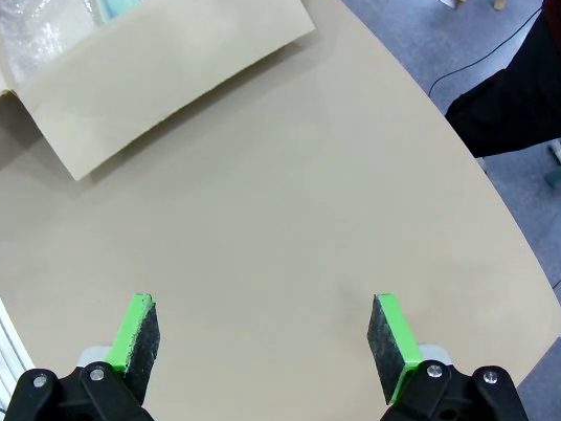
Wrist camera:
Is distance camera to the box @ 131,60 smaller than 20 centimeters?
No.
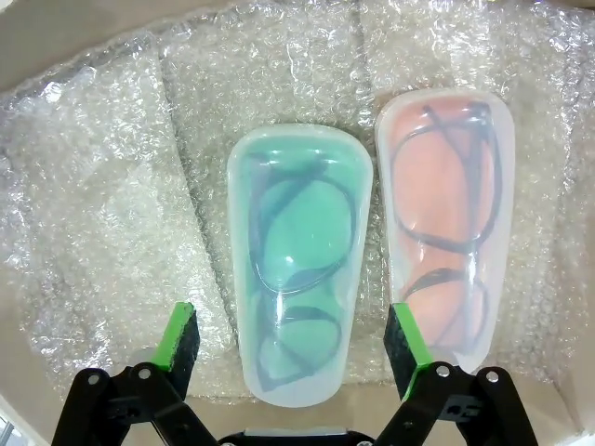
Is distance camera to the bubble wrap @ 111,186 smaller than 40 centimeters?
Yes.
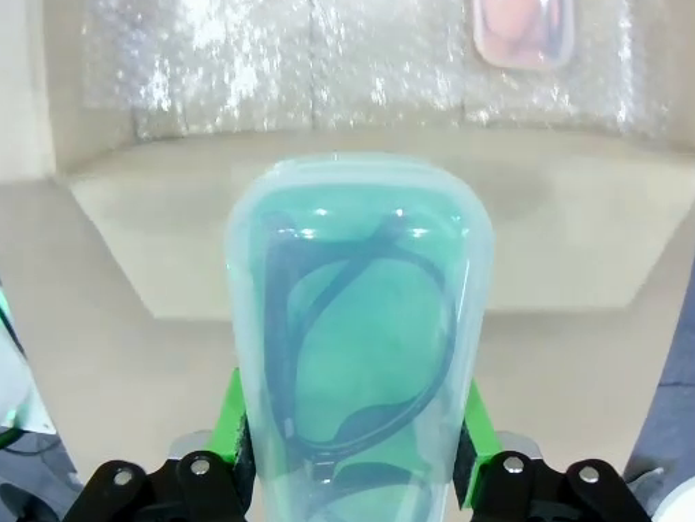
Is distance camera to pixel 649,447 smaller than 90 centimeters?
No.
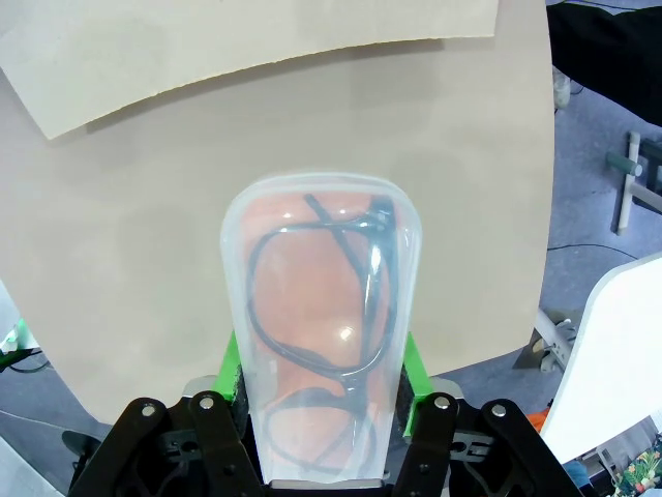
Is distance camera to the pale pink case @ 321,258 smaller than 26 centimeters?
Yes.
